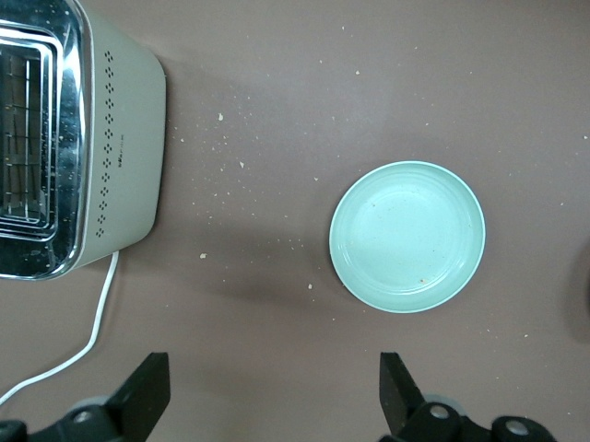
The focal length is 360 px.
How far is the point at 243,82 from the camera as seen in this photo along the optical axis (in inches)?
17.59

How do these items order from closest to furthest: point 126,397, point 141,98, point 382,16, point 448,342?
point 126,397
point 141,98
point 382,16
point 448,342

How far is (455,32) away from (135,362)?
2.023 ft

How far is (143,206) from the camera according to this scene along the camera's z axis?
1.372ft

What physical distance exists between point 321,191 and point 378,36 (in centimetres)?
20.3

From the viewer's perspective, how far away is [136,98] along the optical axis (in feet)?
1.19

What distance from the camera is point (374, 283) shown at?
1.583 feet

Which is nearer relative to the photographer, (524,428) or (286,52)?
(524,428)

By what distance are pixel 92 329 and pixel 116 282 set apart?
81 mm

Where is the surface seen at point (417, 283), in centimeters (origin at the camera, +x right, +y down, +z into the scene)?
(16.2, 7.9, 48.4)

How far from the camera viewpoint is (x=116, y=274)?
49.0cm

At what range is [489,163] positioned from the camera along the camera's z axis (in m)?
0.46

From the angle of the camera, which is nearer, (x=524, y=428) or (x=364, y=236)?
(x=524, y=428)

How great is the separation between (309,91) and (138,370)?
393 millimetres

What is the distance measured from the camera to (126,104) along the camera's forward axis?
1.125 ft

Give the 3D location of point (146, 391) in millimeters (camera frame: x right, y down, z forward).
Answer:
(-55, 60, 128)

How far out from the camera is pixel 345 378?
0.51 metres

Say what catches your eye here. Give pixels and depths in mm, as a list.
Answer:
- mint-green plate [408,235]: 474 mm
